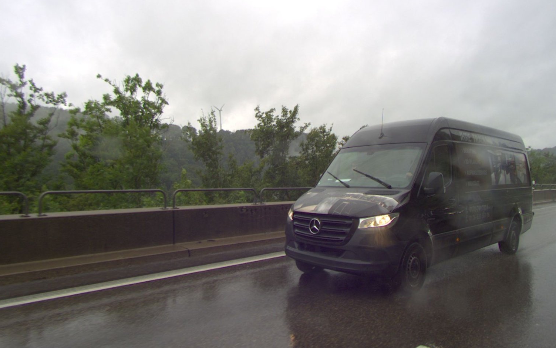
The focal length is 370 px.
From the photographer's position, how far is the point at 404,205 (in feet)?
16.4

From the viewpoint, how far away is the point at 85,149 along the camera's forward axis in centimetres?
1834

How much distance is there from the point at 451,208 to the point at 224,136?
12.6 metres

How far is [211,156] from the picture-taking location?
17.1 m

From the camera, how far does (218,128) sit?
1709 centimetres

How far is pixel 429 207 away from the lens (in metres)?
5.27

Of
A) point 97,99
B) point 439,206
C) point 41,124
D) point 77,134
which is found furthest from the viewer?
point 97,99

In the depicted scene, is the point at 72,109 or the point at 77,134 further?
the point at 72,109

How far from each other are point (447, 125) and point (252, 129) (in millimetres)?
14171

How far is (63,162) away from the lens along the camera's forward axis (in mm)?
19913

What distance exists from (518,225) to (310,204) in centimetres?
518

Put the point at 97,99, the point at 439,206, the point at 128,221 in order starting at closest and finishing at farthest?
the point at 439,206
the point at 128,221
the point at 97,99

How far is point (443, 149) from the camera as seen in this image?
5.81 m

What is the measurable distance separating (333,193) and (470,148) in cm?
278

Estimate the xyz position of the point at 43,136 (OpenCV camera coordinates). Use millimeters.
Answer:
(-10983, -1683, 16740)

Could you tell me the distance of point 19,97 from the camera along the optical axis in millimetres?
16418

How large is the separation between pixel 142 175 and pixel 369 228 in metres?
12.7

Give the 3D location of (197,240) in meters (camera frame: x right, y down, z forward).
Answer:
(-1.76, 1.39, 7.87)

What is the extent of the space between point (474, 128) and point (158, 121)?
17.3 metres

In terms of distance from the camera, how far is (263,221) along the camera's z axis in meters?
9.26

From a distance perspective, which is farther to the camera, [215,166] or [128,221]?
[215,166]

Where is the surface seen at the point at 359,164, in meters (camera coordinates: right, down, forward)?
(1.44, -0.17, 6.62)

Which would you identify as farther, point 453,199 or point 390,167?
point 390,167
